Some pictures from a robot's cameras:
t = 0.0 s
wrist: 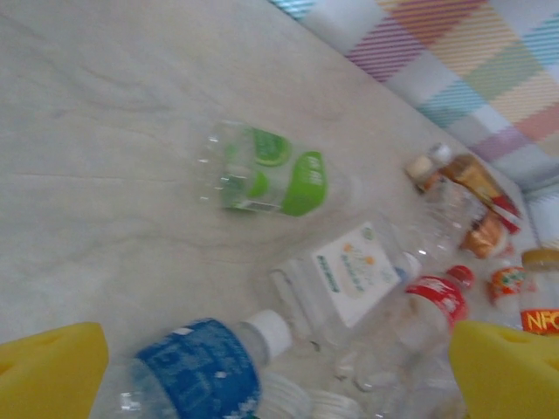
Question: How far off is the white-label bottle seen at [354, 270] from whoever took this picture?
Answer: 27.5 cm.

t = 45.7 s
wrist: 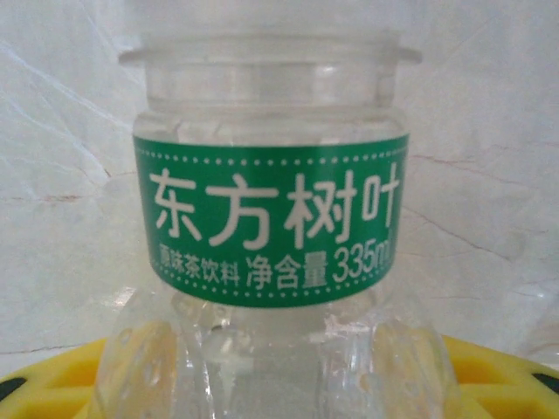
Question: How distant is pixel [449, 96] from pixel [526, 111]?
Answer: 2.8 cm.

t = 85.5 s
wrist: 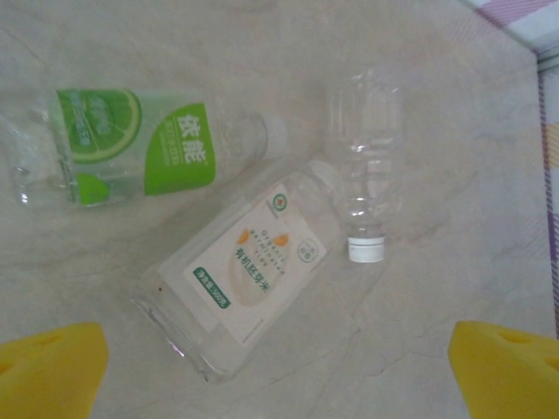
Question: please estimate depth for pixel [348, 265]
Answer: 32.3 cm.

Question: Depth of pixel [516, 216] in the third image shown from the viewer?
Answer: 52.7 cm.

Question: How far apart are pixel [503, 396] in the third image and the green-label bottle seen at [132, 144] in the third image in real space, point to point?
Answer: 17.1 cm.

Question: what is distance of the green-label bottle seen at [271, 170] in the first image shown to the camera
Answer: 25.4 cm.

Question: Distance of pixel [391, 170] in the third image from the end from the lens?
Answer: 46.9 cm.

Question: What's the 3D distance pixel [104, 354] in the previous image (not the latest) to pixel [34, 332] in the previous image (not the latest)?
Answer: 5.5 cm.

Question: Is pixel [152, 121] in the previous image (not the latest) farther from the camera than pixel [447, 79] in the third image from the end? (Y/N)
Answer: N.

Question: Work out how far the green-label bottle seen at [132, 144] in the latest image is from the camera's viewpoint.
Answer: 17.0 cm.

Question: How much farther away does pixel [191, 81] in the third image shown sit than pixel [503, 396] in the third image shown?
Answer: 17.7 cm.

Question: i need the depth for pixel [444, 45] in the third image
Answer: 44.8 cm.

